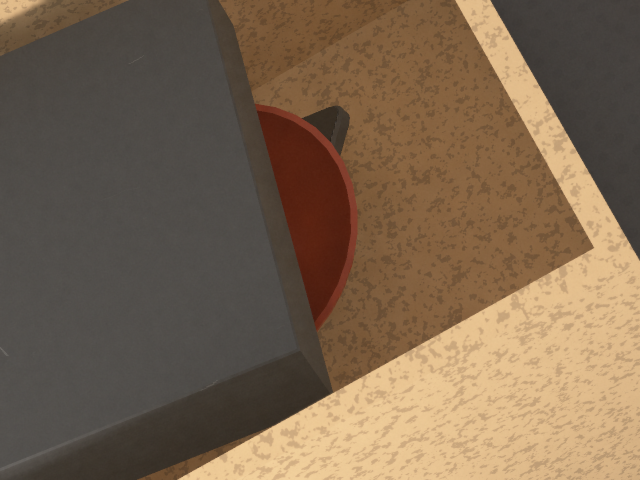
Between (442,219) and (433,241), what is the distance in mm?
12

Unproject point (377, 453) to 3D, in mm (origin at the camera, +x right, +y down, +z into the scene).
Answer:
(21, 79, 735)

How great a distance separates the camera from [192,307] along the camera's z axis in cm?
77.4

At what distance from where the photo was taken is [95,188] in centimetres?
82.7

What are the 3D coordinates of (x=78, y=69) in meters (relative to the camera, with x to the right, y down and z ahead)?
(-0.106, -0.075, 0.869)

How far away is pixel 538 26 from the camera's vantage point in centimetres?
99.0

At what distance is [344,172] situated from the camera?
848 mm

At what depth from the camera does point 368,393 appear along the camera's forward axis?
0.701 meters

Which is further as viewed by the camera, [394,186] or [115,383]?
[394,186]

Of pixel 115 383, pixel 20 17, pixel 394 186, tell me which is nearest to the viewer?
pixel 115 383

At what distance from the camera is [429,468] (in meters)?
0.766

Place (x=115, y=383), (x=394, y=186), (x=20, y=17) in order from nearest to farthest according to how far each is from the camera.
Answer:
1. (x=115, y=383)
2. (x=20, y=17)
3. (x=394, y=186)

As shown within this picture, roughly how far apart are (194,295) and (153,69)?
0.124 m

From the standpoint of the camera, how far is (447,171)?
973 mm

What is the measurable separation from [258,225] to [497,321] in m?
0.130

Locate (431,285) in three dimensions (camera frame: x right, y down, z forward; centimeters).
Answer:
(5.3, 2.2, 95.3)

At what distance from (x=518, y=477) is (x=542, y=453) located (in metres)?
0.018

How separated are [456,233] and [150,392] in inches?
9.71

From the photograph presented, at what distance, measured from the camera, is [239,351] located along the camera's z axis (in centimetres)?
75.5

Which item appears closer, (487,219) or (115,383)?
(115,383)

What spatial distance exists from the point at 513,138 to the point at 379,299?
0.102 m

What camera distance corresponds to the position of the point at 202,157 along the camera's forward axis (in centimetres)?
81.5
